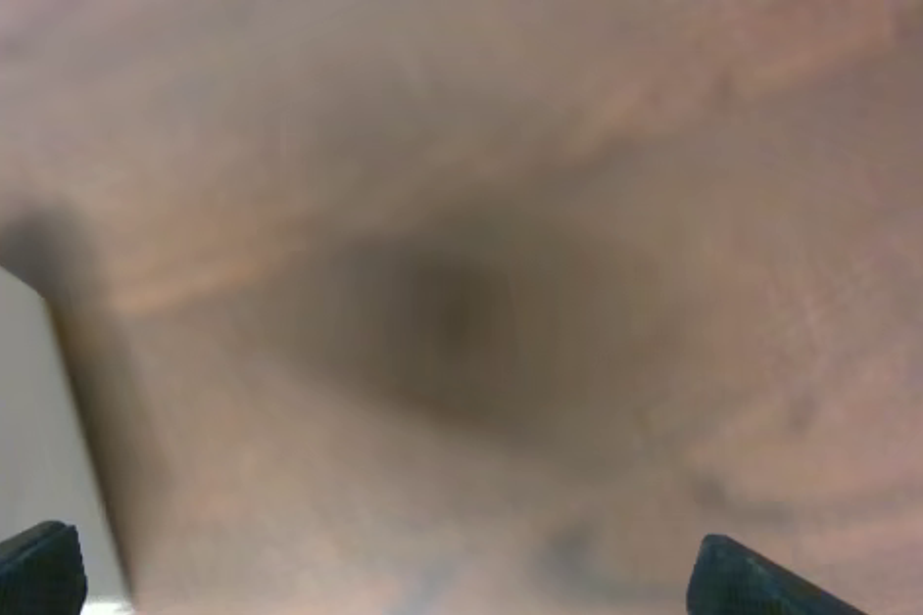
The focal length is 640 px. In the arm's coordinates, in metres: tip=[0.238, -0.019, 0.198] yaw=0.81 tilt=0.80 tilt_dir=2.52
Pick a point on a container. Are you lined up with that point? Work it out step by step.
Container: at (0, 414)
Spot straight below the gripper: (445, 590)
Gap right in the picture ≈ -0.182 m
Gap up in the picture ≈ 0.067 m
Picture right, in the arm's axes = (cos(yaw), sin(yaw)) = (cos(0.81), sin(0.81)) = (0.689, 0.724)
Picture up, in the arm's axes = (-sin(yaw), cos(yaw)) = (-0.724, 0.689)
Move = gap right × picture right + gap up × picture up = -0.182 × (0.689, 0.724) + 0.067 × (-0.724, 0.689) = (-0.174, -0.086) m
New position = tip + move = (0.238, -0.019) + (-0.174, -0.086) = (0.064, -0.105) m
Length of the move = √((-0.174)² + (-0.086)²) = 0.194 m
Lined up (within 0.02 m)? 0.194 ≥ 0.02, so no
